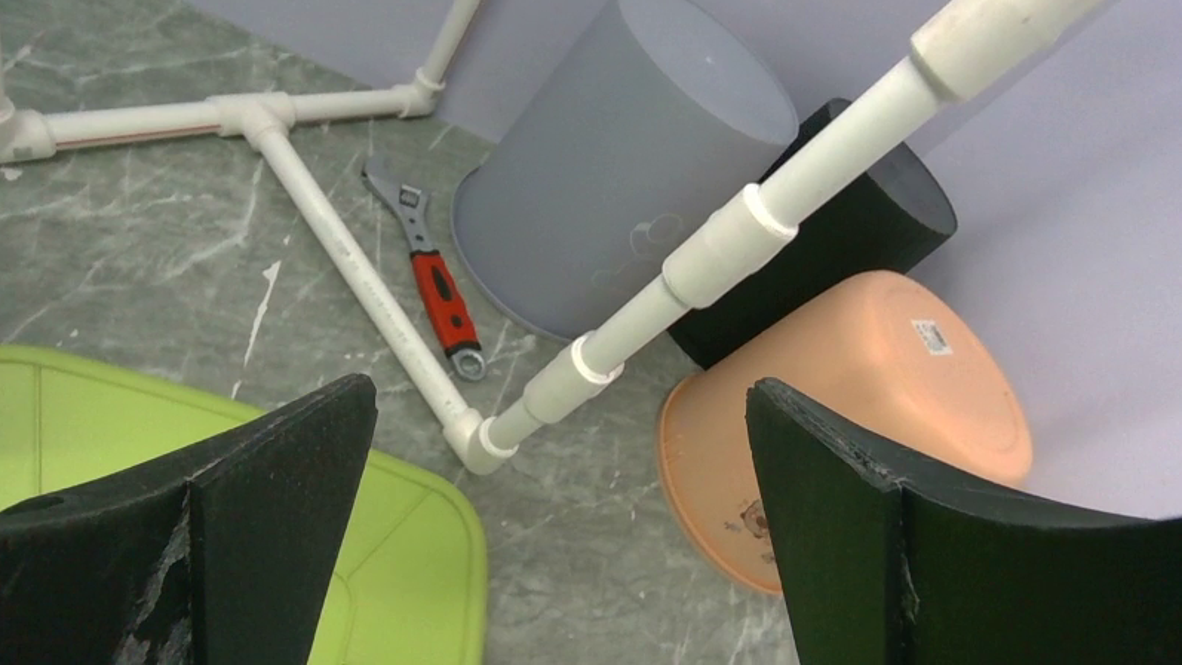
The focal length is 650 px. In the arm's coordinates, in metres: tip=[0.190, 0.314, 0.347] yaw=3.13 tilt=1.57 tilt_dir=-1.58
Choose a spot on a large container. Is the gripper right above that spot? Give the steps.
Large container: pixel (654, 123)
Where the gripper would land: (297, 663)
Error right in the image ≈ 0.124 m
Error up in the image ≈ 0.335 m
Image right, in the arm's axes = (cos(yaw), sin(yaw)) = (cos(3.13), sin(3.13)) = (-1.000, 0.012)
Image up, in the arm's axes = (-sin(yaw), cos(yaw)) = (-0.012, -1.000)
Move = error right · image right + error up · image up = 0.124 · (-1.000, 0.012) + 0.335 · (-0.012, -1.000) = (-0.128, -0.334) m
Target = tip + move = (0.190, 0.314) + (-0.128, -0.334) = (0.062, -0.020) m
Distance to move = √((-0.128)² + (-0.334)²) = 0.358 m
Lined up (within 0.02 m)? 0.358 ≥ 0.02, so no
